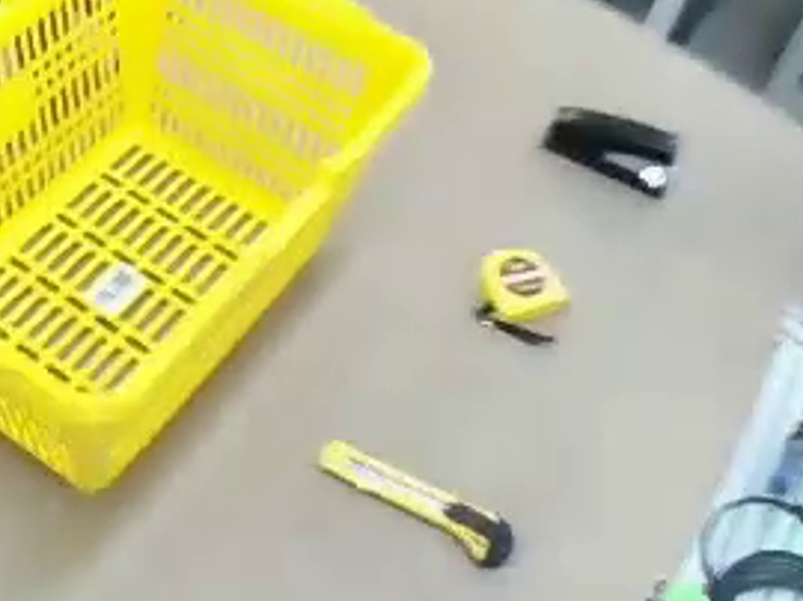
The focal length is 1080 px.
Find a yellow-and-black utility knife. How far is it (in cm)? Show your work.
Position in the image: (480, 534)
Edges: (330, 443), (510, 553)
Apparent size = sqrt((510 - 330)^2 + (553 - 443)^2) = 211 px
Real size: about 14.3 cm
Depth = focal length * real size / apparent size = 1080 * 14.3 / 211 = 73.2 cm
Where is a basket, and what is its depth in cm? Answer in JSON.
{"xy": [69, 194], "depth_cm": 81.5}
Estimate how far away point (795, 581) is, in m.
0.876
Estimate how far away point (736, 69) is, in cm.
248.6
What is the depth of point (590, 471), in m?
0.752
